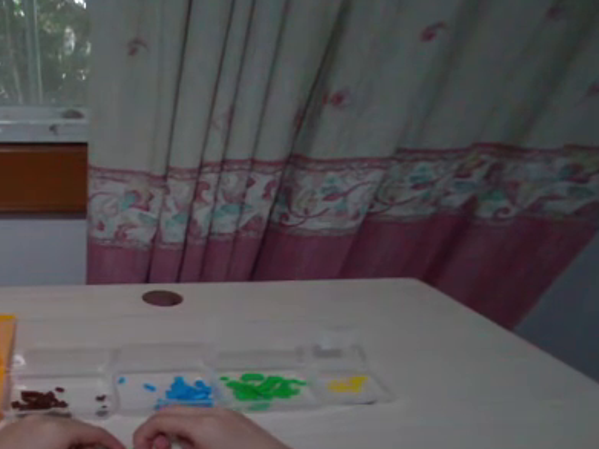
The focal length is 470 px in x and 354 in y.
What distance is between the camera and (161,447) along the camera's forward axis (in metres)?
0.29

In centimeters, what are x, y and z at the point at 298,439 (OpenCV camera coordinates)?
(1.3, 22.7, 37.6)

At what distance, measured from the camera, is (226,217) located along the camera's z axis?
2.626ft

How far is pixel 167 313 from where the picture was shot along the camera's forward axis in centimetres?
55.4

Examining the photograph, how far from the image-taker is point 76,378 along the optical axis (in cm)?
37.8

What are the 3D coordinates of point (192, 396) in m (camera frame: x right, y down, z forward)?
(-0.079, 0.194, 0.394)

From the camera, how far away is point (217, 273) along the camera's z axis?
2.807 feet

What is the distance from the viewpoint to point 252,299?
644 mm

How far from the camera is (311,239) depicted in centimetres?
90.9

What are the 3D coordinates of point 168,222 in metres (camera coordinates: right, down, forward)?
(-0.186, -0.016, 0.744)

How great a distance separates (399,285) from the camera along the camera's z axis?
76.0 cm

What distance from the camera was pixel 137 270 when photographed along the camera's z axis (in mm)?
778

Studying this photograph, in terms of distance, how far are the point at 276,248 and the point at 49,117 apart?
1.561 feet
